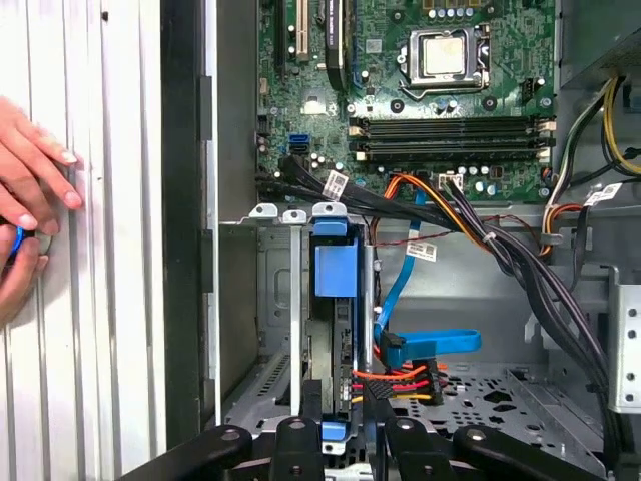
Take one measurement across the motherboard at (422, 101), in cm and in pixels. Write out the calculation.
Actual span ≈ 24.5 cm
Edge pixels: (258, 101), (554, 101)
Apparent span = 554 − 258 = 296 px
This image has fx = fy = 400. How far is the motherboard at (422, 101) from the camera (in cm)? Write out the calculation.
Distance = focal length × actual span / apparent span = 400 × 24.5 / 296 = 33.1 cm
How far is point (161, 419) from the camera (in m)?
0.394
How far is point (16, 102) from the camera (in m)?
0.400
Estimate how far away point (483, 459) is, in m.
0.103
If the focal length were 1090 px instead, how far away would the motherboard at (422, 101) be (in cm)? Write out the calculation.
Distance = focal length × actual span / apparent span = 1090 × 24.5 / 296 = 90.2 cm
